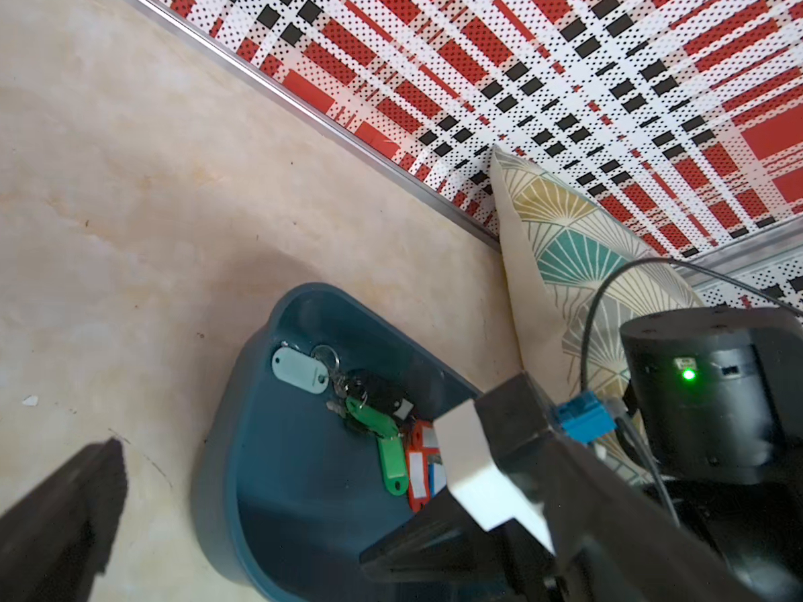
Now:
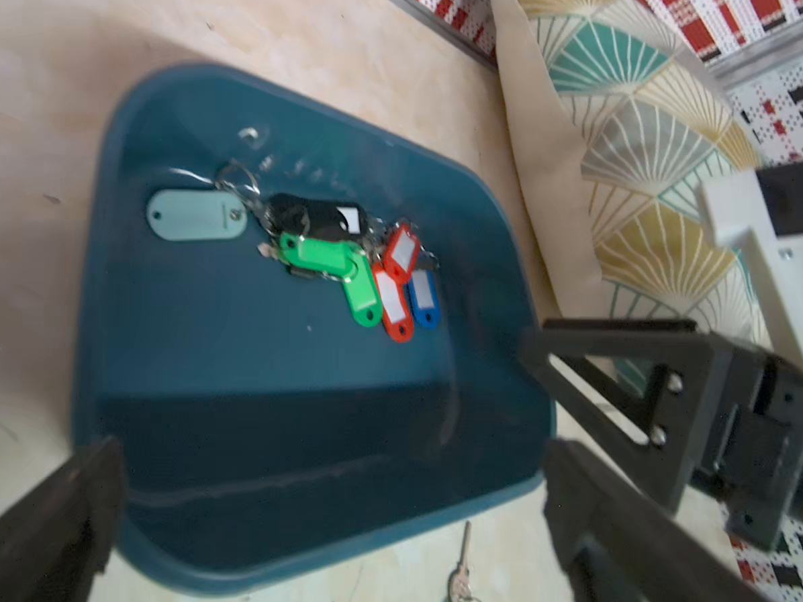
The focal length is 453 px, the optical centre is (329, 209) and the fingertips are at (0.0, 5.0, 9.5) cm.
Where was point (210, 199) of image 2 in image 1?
[309, 363]
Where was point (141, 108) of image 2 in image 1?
[287, 306]
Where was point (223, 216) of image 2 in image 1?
[314, 377]
